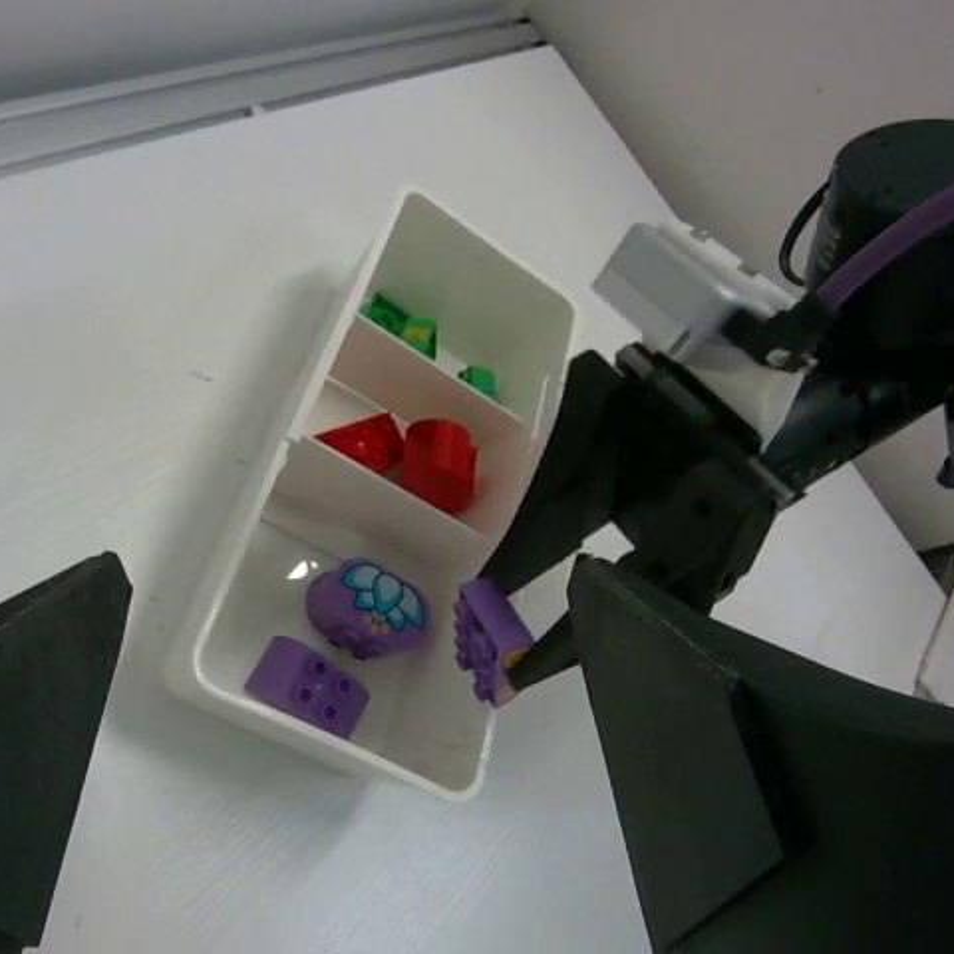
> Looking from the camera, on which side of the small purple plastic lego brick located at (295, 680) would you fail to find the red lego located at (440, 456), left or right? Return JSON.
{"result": "left"}
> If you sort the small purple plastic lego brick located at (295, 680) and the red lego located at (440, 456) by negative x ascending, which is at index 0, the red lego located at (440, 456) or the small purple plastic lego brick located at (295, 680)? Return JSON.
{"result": "the red lego"}
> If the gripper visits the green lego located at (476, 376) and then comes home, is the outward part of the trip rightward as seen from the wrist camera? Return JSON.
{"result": "yes"}
